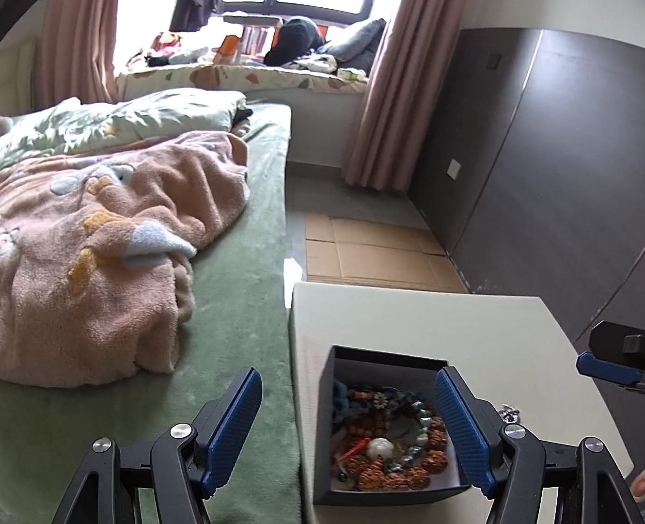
> Do you think the black open box or pixel x=133, y=118 is closer to the camera?
the black open box
> How far does the camera sit from the green sheet at x=247, y=294?
33.1 centimetres
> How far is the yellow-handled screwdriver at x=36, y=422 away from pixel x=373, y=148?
The camera can't see the yellow-handled screwdriver from here.
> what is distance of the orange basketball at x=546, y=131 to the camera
I can't answer that: there isn't an orange basketball in the photo.
